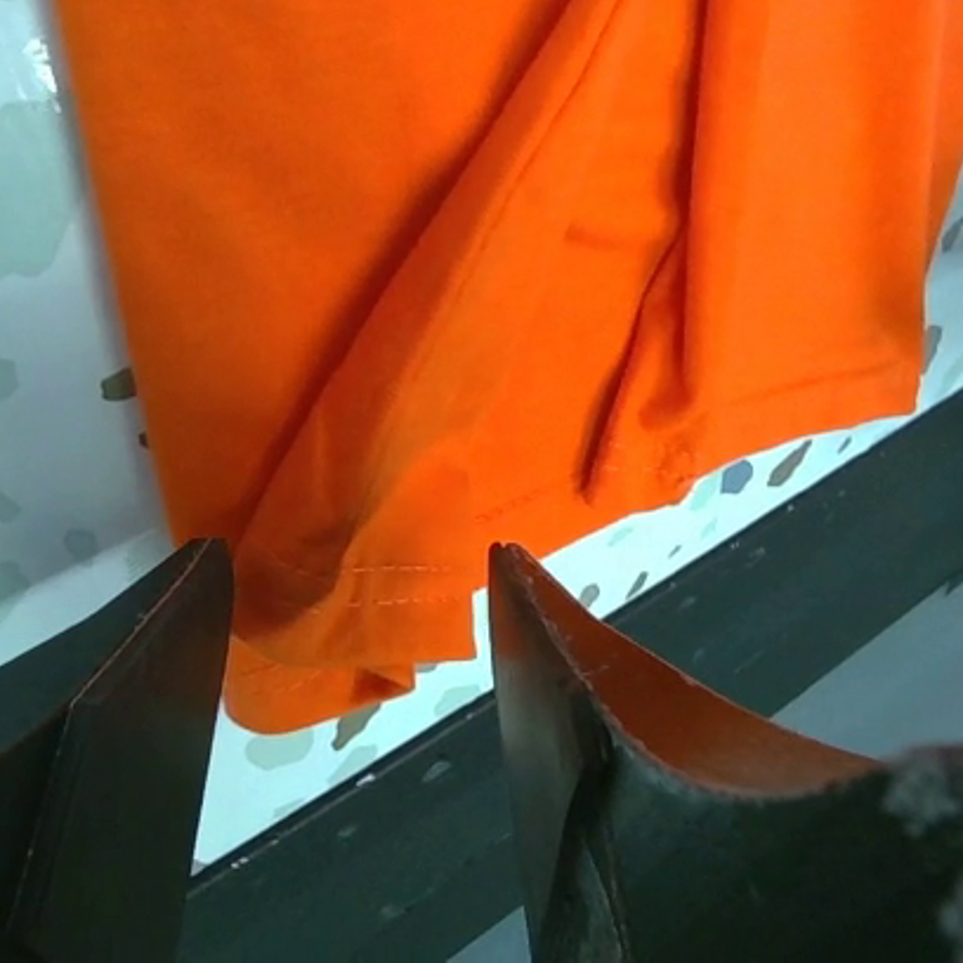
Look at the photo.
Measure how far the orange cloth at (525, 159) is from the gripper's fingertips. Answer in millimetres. About 69 mm straight-line.
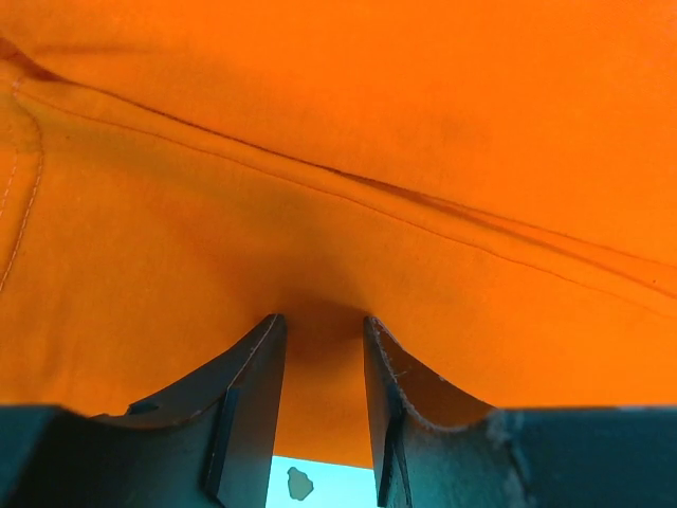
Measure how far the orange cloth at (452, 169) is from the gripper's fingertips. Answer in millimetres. About 70 mm straight-line.
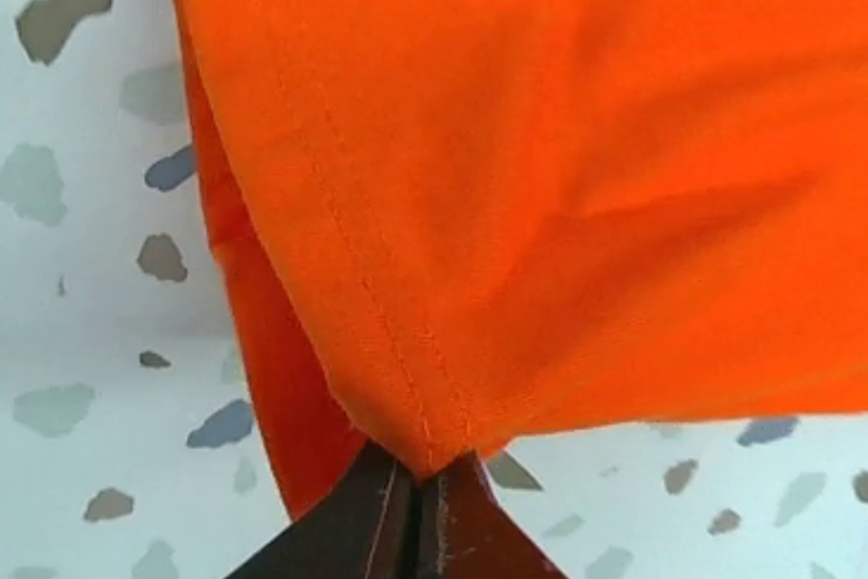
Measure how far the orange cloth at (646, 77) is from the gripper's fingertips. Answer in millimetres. About 104 mm straight-line.
